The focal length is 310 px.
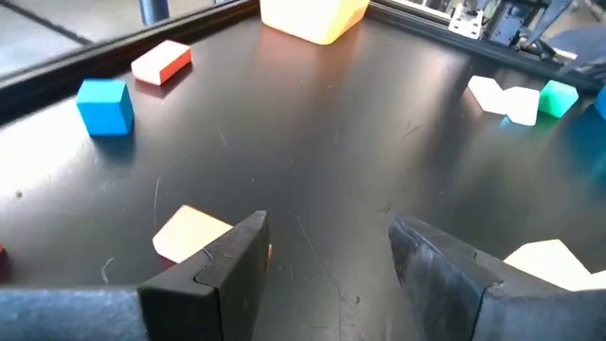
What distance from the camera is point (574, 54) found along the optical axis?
48.8 centimetres

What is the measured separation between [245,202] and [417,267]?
0.496 ft

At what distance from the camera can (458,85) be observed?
0.404m

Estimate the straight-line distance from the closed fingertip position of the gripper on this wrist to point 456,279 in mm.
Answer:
48

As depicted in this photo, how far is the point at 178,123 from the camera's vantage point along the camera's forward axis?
0.264m

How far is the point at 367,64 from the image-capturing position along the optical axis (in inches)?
15.83

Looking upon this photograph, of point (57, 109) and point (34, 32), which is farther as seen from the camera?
point (34, 32)

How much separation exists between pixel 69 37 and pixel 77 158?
91.78 inches

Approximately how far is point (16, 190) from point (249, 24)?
0.344 meters

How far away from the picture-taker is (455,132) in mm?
324

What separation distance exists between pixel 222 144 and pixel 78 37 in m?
2.330

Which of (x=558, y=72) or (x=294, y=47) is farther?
(x=558, y=72)

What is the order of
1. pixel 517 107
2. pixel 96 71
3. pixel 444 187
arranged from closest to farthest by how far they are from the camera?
pixel 444 187 < pixel 96 71 < pixel 517 107

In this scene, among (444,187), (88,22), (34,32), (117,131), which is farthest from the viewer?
(88,22)

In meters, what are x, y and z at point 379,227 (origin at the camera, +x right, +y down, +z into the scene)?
(0.053, 0.039, 0.220)

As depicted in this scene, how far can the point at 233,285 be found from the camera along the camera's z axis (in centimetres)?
6.5

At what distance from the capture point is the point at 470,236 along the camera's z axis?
228 mm

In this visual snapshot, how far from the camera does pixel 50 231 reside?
180mm

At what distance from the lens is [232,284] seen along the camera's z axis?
2.53 inches

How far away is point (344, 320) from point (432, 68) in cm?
37.7

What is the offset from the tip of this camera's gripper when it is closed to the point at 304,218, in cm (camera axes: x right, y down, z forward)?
(-1.1, 1.3, 10.6)

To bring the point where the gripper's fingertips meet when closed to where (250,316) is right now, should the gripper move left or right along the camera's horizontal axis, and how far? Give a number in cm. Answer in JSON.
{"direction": "left", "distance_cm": 2.5}

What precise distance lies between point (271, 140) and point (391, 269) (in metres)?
0.142

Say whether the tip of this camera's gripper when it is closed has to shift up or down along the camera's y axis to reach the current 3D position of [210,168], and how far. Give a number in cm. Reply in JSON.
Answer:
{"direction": "up", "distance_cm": 2.3}

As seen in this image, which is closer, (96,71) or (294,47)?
(96,71)

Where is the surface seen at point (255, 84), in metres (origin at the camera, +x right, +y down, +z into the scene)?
(-0.053, -0.094, 0.326)

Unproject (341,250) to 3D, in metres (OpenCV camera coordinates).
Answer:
(0.024, 0.051, 0.202)
